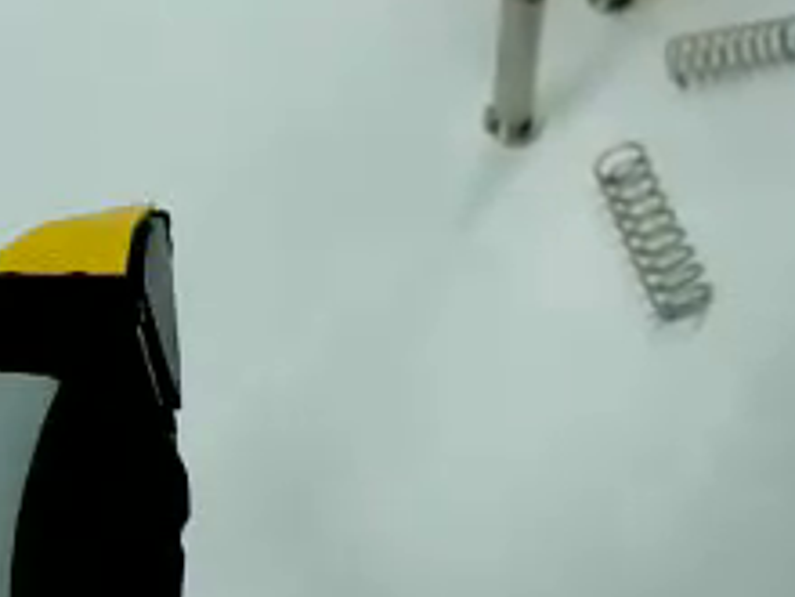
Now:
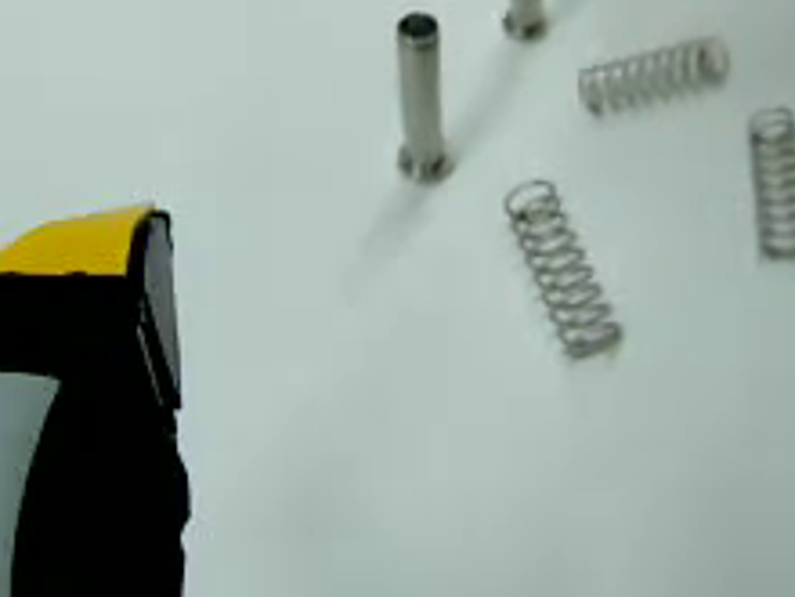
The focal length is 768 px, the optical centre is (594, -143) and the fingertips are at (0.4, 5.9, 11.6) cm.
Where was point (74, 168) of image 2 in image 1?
[122, 153]
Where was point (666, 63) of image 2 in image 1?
[751, 38]
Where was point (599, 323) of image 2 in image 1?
[690, 285]
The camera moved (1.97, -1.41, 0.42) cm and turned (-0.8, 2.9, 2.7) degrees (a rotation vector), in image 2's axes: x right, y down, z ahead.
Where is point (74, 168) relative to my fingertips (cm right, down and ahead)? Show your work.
In image 1: (122, 153)
Lens distortion: too large to triangulate
Depth ≈ 19.1 cm
Right of the camera ≈ -16.8 cm
Down from the camera ≈ 10.0 cm
Offset = (right, down, depth) - fingertips = (-16.8, 10.0, 19.1) - (0.4, 5.9, 11.6) = (-17.2, 4.1, 7.5) cm
If I closed now, would that point be between the fingertips? no
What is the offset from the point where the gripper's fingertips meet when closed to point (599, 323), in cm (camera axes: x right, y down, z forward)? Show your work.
In image 1: (690, 285)
Lens distortion: too large to triangulate
Depth ≈ 18.1 cm
Right of the camera ≈ 0.1 cm
Down from the camera ≈ 12.6 cm
Offset = (right, down, depth) - fingertips = (0.1, 12.6, 18.1) - (0.4, 5.9, 11.6) = (-0.3, 6.7, 6.5) cm
If I closed now, would that point be between the fingertips? no
